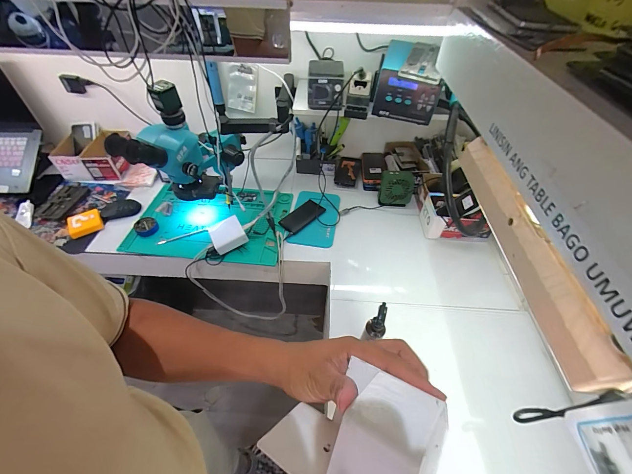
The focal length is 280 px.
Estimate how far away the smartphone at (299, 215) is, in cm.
85.7
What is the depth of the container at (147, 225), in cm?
81.2
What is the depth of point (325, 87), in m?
0.69
